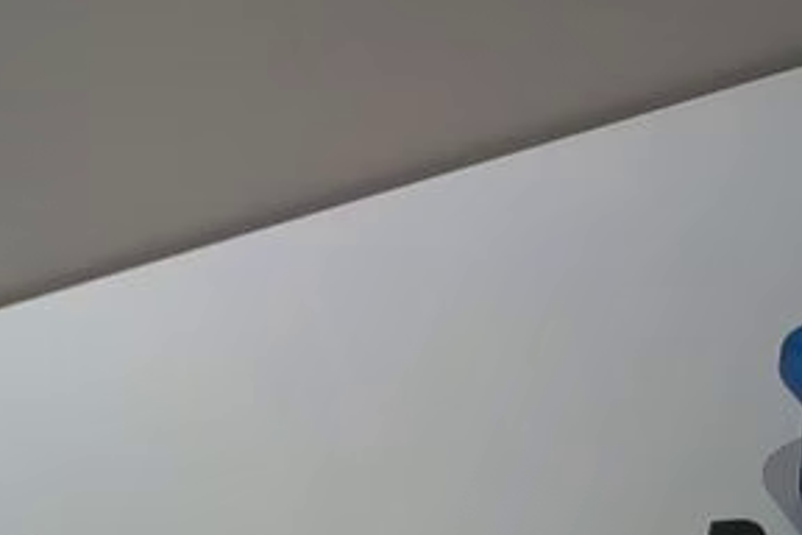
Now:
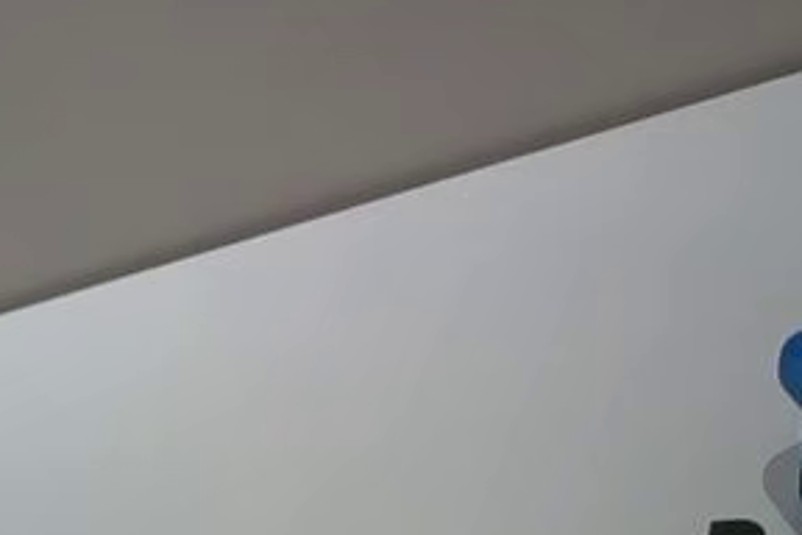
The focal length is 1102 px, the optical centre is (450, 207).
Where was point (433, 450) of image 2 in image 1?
[431, 446]
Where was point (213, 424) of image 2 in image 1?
[210, 421]
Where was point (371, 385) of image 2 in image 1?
[370, 382]
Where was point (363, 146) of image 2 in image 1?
[361, 142]
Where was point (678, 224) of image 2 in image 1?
[677, 220]
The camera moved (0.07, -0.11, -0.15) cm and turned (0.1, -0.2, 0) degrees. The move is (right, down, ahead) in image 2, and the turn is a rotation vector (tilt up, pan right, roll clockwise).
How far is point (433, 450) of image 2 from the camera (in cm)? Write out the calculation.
In image 1: (431, 446)
Lens distortion: small
With the camera's turn undone = (431, 446) rotated by (-0.1, 0.2, 0) degrees = (435, 448)
Disparity in x = 435 - 433 = 2 px, too small to triangulate
Depth by eye ~ 40.1 cm
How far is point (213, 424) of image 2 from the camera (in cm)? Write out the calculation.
In image 1: (210, 421)
Lens distortion: small
With the camera's turn undone = (210, 421) rotated by (-0.1, 0.2, 0) degrees = (214, 423)
Disparity in x = 214 - 213 = 1 px, too small to triangulate
Depth by eye ~ 41.7 cm
